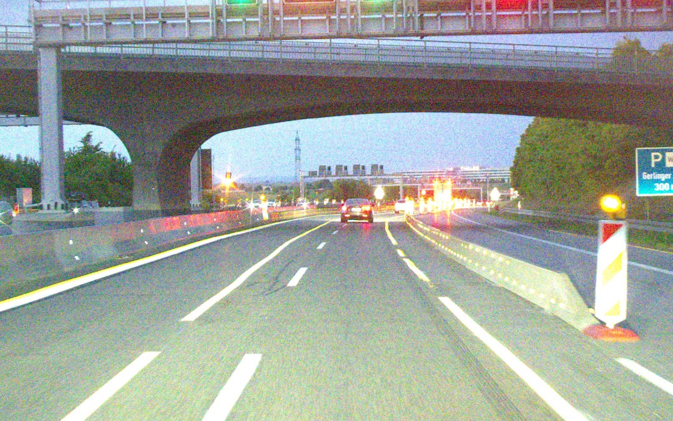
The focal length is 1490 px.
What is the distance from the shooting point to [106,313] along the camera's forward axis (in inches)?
766

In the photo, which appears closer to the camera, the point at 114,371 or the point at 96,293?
the point at 114,371

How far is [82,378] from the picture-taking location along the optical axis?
12.7 metres

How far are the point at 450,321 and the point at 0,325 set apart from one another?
18.0 feet

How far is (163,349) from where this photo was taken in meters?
15.0

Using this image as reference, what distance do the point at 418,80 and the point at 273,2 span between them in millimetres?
31555

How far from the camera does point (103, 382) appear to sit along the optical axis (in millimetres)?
12430

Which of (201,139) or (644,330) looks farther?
(201,139)

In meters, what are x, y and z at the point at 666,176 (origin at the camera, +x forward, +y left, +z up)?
(62.30, -13.79, 1.44)

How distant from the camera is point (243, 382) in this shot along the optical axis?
41.0ft

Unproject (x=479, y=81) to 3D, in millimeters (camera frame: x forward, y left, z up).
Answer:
(72282, -6919, 6197)

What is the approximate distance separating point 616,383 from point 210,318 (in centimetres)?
745

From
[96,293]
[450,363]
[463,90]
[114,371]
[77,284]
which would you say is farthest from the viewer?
[463,90]

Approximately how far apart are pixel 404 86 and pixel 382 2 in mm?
32191

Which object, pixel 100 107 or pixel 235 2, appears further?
pixel 100 107

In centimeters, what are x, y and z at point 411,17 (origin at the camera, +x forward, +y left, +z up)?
(3996, -200, 512)

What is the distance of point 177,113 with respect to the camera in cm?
6713

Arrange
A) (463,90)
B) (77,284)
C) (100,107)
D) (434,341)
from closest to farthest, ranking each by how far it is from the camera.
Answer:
(434,341), (77,284), (100,107), (463,90)

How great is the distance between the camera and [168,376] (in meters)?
12.8

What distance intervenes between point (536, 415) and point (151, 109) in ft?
188

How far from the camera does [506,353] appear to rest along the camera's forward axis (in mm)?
14877

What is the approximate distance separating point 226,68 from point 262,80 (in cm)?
335

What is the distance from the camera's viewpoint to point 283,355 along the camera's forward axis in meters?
14.6
